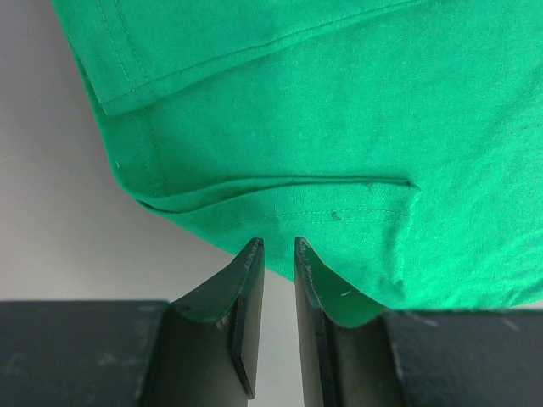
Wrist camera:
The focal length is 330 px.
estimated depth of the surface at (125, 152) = 143 mm
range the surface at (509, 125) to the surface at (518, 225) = 66 mm
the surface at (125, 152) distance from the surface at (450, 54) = 149 mm
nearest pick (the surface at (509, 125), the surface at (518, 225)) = The surface at (509, 125)
